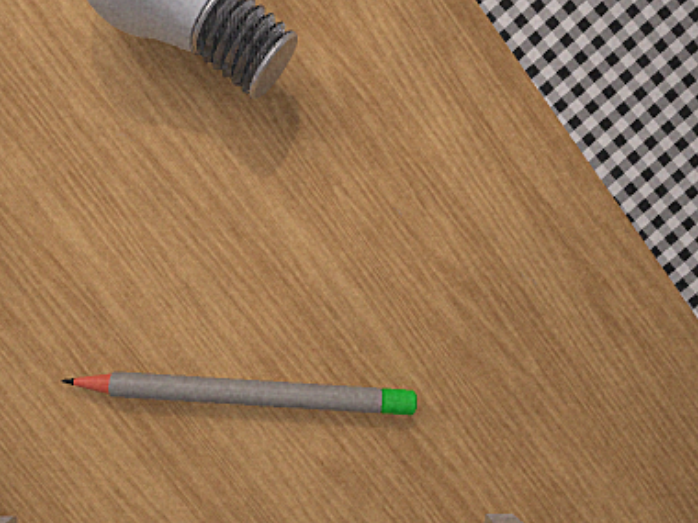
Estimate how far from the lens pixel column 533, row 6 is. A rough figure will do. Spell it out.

Two hundred twenty-five millimetres.

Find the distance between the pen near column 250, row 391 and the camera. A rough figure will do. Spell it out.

Two hundred five millimetres.

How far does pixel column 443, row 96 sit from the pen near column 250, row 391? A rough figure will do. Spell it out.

One hundred thirty-two millimetres.

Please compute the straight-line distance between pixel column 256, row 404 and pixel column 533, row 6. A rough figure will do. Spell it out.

One hundred eighty-one millimetres.

